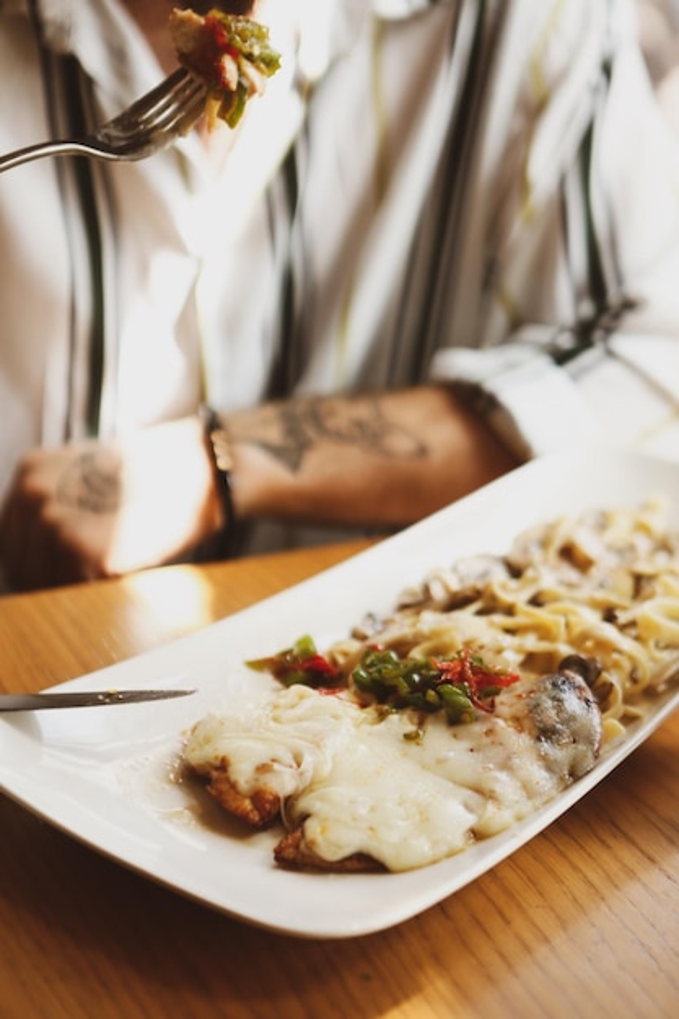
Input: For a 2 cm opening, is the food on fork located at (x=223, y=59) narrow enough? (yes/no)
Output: No
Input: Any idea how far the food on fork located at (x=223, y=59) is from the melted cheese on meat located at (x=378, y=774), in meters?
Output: That's roughly 0.282 m.
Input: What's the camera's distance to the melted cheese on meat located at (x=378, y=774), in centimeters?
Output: Maybe 68.8 cm.
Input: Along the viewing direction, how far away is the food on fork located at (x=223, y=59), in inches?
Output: About 26.6 in from the camera.
